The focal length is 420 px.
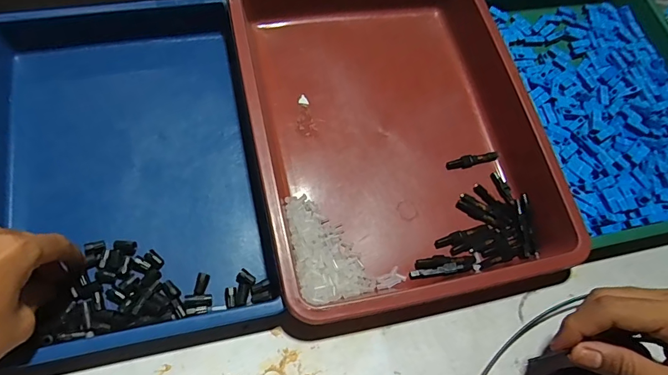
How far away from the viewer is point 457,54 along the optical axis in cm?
48.3

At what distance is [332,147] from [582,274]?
0.854 feet

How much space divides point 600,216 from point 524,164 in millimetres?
83

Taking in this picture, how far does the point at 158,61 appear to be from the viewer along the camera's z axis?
1.423 ft

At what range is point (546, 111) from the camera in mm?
459

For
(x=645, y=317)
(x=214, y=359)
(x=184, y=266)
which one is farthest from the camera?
(x=184, y=266)

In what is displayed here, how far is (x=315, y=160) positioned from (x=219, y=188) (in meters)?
0.095

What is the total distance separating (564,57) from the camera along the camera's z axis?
19.58 inches

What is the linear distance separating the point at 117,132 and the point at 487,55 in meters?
0.378

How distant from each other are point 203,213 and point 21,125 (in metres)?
0.187

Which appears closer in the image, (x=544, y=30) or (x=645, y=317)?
(x=645, y=317)

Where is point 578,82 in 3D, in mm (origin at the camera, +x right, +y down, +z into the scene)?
(274, -117, 487)

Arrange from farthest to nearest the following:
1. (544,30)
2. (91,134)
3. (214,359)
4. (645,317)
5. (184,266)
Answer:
(544,30) → (91,134) → (184,266) → (214,359) → (645,317)

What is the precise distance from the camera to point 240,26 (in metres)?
0.400

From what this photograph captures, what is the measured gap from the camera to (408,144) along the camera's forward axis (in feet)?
1.434

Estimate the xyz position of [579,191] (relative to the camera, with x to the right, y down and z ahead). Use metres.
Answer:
(0.237, 0.005, 0.415)

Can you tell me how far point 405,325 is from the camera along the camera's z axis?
1.127ft

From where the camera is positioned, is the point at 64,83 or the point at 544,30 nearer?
the point at 64,83

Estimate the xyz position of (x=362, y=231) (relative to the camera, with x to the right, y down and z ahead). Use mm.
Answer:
(26, 41, 391)

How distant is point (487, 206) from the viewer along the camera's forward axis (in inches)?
16.35

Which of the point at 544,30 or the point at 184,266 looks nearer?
the point at 184,266

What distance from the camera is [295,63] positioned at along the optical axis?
0.454 meters

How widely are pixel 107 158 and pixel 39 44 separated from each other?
14.8 centimetres
